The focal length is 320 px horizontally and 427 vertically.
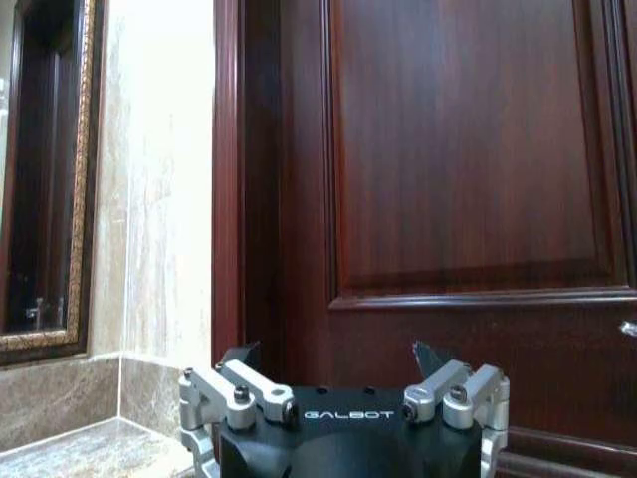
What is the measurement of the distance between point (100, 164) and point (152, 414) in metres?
0.461

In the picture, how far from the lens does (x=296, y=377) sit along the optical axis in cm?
61.7

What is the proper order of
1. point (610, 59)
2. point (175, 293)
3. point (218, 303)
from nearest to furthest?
point (610, 59) → point (218, 303) → point (175, 293)

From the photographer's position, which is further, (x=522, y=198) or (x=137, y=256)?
(x=137, y=256)

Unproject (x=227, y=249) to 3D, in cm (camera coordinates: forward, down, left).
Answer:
(58.4, 0.9, 17.0)

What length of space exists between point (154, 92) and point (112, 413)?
59.4 centimetres

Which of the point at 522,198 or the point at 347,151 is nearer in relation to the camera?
the point at 522,198

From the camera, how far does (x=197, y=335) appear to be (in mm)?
646

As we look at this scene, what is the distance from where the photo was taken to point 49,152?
133.9 cm

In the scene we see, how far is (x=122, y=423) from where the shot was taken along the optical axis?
724 millimetres

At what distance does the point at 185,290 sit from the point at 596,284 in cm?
68.6

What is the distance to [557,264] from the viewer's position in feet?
1.342

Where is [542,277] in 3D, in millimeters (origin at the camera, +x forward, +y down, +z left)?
(417, 34, -287)

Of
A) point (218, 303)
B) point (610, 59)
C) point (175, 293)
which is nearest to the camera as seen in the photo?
point (610, 59)

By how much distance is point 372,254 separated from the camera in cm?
55.2

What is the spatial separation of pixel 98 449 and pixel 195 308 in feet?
0.861

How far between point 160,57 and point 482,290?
82.9cm

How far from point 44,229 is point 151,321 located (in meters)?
0.738

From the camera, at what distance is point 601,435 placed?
0.375m

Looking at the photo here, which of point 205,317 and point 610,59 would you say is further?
point 205,317

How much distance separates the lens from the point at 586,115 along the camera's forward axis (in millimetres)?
403

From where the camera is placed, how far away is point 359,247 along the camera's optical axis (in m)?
0.568

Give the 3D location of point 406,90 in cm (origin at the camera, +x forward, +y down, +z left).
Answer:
(54.0, -19.1, -14.2)
